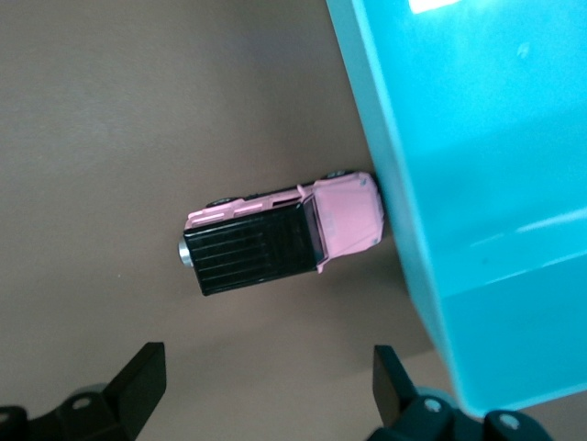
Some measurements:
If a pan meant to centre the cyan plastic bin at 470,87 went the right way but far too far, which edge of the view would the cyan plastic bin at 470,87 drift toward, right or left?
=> Left.
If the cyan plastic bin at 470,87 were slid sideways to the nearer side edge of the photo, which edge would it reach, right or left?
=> Right.
